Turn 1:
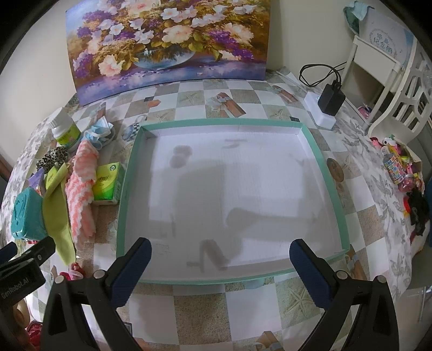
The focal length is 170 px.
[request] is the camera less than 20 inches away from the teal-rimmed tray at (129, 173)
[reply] yep
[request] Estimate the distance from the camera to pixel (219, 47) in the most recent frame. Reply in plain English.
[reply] Looking through the camera, pixel (219, 47) in the most recent frame is about 12.6 inches away.
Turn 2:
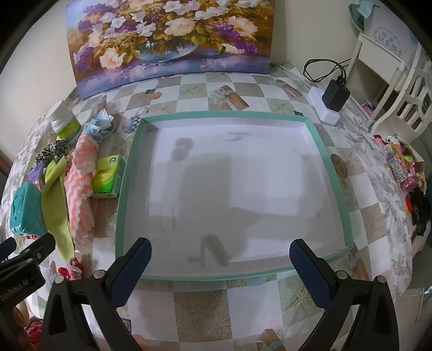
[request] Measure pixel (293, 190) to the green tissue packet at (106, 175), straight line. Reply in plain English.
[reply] Going straight from pixel (293, 190) to the green tissue packet at (106, 175) covers 10.7 inches.
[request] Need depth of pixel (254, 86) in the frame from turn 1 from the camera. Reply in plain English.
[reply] Seen from the camera, pixel (254, 86) in the frame from turn 1 lies at a depth of 14.7 inches.
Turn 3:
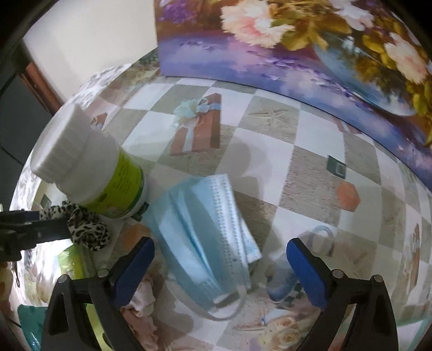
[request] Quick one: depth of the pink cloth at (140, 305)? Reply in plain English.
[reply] The pink cloth at (140, 305) is at a depth of 3.7 inches.
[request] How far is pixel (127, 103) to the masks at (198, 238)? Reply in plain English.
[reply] The real-world distance between pixel (127, 103) and the masks at (198, 238) is approximately 9.5 inches.
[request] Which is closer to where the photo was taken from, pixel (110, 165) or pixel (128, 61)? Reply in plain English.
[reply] Of pixel (110, 165) and pixel (128, 61), the lower depth value goes to pixel (110, 165).
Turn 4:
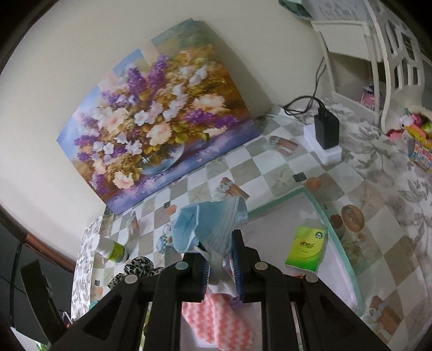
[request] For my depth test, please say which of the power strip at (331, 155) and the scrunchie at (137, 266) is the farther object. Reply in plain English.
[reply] Of the two, the power strip at (331, 155) and the scrunchie at (137, 266), the farther is the power strip.
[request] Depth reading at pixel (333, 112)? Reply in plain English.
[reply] The photo places pixel (333, 112) at a depth of 14.5 inches.
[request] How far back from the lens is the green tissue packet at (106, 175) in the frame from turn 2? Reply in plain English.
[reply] The camera sees the green tissue packet at (106, 175) in the frame from turn 2 at a depth of 7.9 inches.
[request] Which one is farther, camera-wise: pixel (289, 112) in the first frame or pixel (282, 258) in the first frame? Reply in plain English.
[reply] Of the pair pixel (289, 112) in the first frame and pixel (282, 258) in the first frame, the one farther out is pixel (289, 112) in the first frame.
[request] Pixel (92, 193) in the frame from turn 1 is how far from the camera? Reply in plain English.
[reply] Looking through the camera, pixel (92, 193) in the frame from turn 1 is about 7.3 inches away.
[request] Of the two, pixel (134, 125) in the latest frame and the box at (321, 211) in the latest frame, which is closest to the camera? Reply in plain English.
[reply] In the depth comparison of pixel (134, 125) in the latest frame and the box at (321, 211) in the latest frame, the closer one is the box at (321, 211) in the latest frame.
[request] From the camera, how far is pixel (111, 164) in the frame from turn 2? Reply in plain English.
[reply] Pixel (111, 164) in the frame from turn 2 sits 8.3 inches from the camera.
